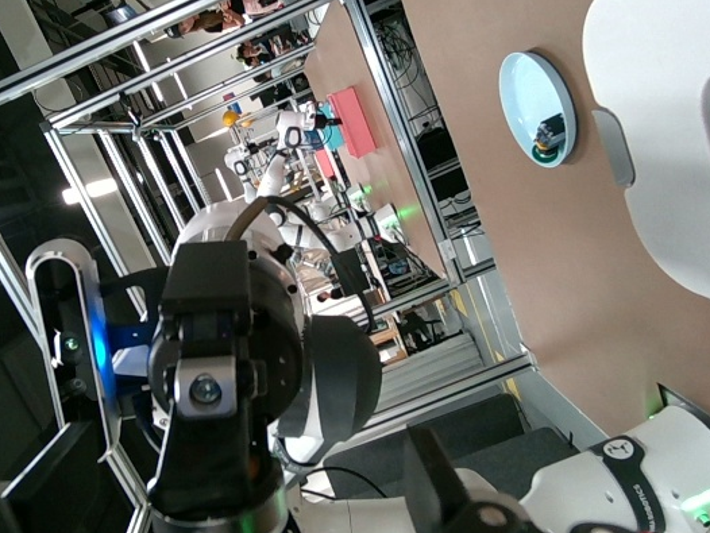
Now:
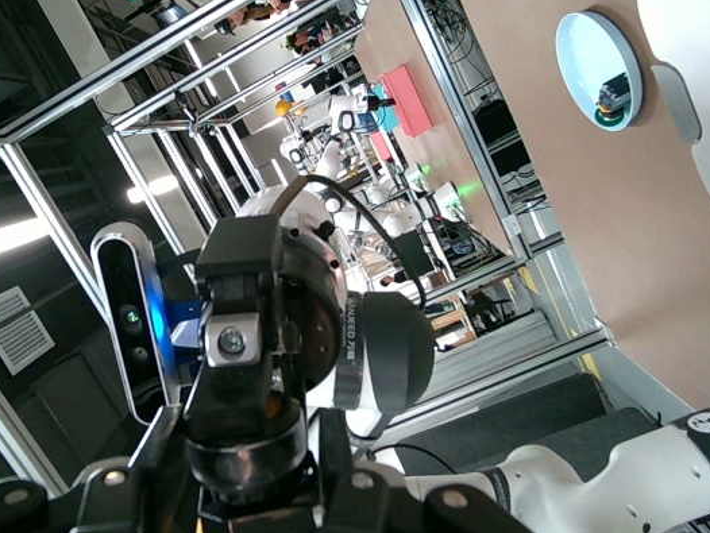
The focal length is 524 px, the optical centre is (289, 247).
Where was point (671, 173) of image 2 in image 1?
[598, 211]
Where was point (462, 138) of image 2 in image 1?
[404, 162]
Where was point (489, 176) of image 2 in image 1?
[428, 200]
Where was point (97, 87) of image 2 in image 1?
[37, 81]
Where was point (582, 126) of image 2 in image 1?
[519, 160]
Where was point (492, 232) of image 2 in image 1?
[427, 255]
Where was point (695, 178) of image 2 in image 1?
[619, 218]
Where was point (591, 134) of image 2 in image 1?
[527, 168]
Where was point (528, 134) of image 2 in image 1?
[468, 164]
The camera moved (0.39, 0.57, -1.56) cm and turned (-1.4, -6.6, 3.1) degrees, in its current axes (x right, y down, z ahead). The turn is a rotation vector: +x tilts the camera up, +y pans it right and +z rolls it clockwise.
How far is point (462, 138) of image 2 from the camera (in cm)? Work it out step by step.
Same point in image 1: (404, 162)
Lens distortion: small
Without the rotation = (404, 162) rotated by (1.4, 6.6, -3.1) degrees = (464, 138)
Shift in x = 464 - 462 = 2 px, too small to triangulate
Estimated depth ~ 184.8 cm
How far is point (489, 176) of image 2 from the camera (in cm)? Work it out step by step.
Same point in image 1: (428, 200)
Lens distortion: small
Without the rotation = (428, 200) rotated by (1.4, 6.6, -3.1) degrees = (492, 176)
Shift in x = 492 - 489 = 3 px, too small to triangulate
Estimated depth ~ 184.5 cm
